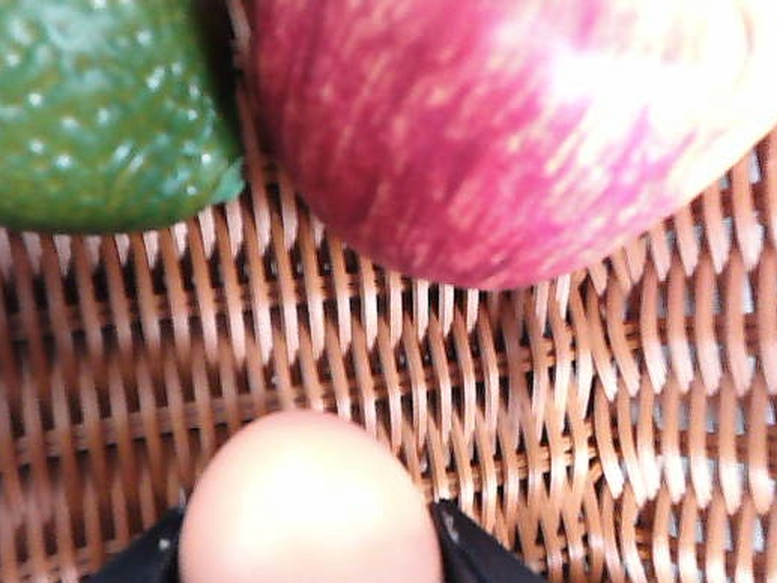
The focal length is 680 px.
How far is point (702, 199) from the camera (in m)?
0.120
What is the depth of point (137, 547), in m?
0.105
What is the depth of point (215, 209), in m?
0.130
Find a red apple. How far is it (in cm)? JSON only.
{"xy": [484, 143], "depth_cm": 7.1}
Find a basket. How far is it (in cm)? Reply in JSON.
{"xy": [33, 391], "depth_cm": 12.7}
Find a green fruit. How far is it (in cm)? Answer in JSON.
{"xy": [69, 116], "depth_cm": 8.2}
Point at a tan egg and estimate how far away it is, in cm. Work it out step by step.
Pixel: (310, 570)
Edge pixels: (179, 566), (441, 566)
Size in the image = 441 - 179 = 262 px
Physical size ≈ 3.9 cm
Depth = focal length · physical size / size in the image = 680 · 3.9 / 262 = 10.1 cm
